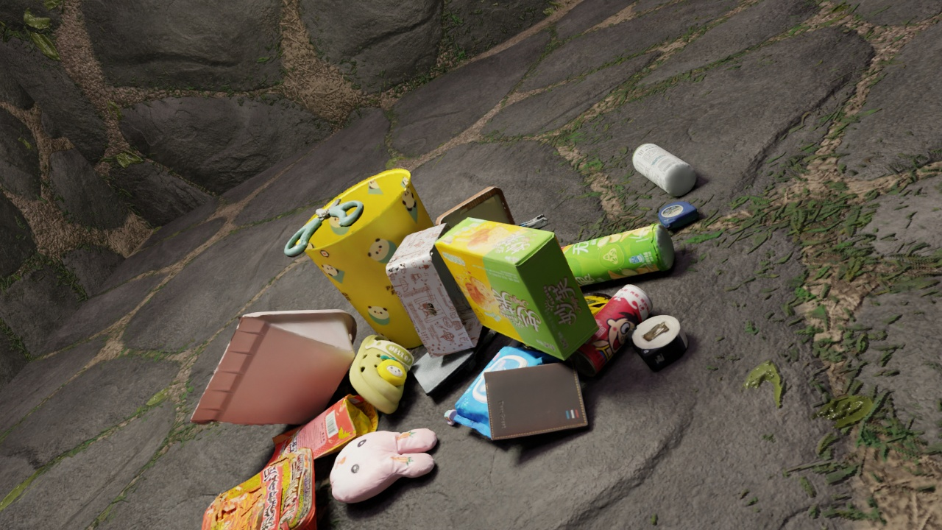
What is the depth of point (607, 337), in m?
0.89
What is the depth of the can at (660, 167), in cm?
119.4
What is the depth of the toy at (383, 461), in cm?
94.3
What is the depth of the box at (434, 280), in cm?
109.7
